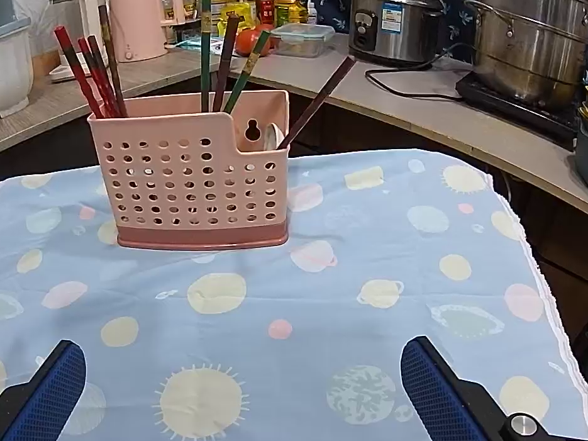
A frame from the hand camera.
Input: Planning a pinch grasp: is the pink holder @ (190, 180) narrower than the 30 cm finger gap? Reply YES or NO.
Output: YES
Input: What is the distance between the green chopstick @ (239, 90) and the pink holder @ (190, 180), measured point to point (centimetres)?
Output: 9.8 cm
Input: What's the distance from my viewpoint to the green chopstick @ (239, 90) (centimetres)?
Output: 30.7 cm
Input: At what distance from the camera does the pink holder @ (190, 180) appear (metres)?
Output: 0.359 m
